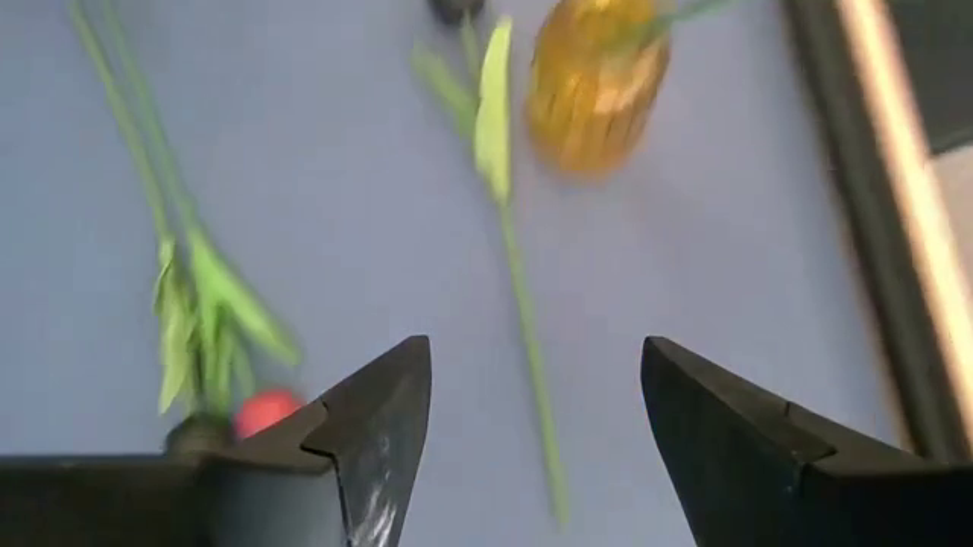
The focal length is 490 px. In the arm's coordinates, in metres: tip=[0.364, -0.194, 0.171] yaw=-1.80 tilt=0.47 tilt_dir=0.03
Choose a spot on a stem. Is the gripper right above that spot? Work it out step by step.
Stem: at (535, 359)
Spot straight below the gripper: (551, 336)
Offset right in the picture ≈ -0.008 m
Offset up in the picture ≈ -0.013 m
Picture right, in the arm's axes = (cos(yaw), sin(yaw)) = (cos(-1.80), sin(-1.80)) = (-0.227, -0.974)
Picture up, in the arm's axes = (-sin(yaw), cos(yaw)) = (0.974, -0.227)
Move = offset right · picture right + offset up · picture up = -0.008 · (-0.227, -0.974) + (-0.013) · (0.974, -0.227) = (-0.011, 0.011) m
New position = tip + move = (0.364, -0.194) + (-0.011, 0.011) = (0.353, -0.183) m
Length of the move = √((-0.011)² + 0.011²) = 0.016 m
Lined up (within 0.02 m)? 0.016 < 0.02, so yes
